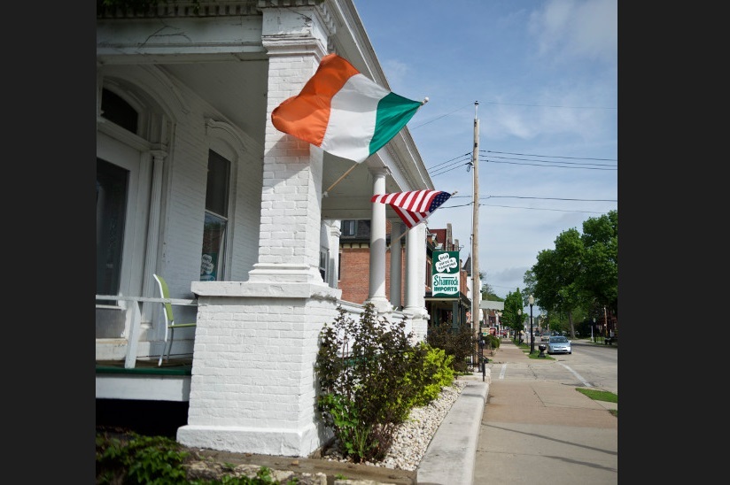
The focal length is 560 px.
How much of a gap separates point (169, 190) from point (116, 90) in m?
1.61

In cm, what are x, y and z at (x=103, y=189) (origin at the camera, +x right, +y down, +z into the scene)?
(-362, -73, 775)

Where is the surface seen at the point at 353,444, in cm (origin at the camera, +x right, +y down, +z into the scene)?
(-12, 211, 583)

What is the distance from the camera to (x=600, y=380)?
62.2 feet

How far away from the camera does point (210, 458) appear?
5.17m

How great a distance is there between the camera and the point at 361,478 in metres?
4.75

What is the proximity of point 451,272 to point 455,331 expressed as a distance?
2140mm

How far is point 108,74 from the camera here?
7.44m

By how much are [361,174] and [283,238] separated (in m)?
6.81

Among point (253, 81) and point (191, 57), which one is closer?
point (191, 57)

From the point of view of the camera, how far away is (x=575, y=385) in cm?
1684

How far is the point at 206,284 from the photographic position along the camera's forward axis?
18.8 feet

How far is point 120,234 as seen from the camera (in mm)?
8031

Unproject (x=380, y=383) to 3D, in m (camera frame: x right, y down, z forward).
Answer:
(0.16, 1.49, 5.91)

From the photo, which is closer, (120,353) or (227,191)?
(120,353)

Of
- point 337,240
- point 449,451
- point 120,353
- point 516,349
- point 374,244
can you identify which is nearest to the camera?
point 449,451

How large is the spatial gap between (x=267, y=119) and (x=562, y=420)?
7323mm

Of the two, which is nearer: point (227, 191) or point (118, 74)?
point (118, 74)

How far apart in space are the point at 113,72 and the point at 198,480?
542 centimetres

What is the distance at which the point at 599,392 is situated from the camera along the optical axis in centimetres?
1451

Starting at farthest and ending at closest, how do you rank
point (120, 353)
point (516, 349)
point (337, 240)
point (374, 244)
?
1. point (516, 349)
2. point (337, 240)
3. point (374, 244)
4. point (120, 353)

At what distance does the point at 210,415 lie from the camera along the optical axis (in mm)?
5594

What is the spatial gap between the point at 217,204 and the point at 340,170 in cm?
319
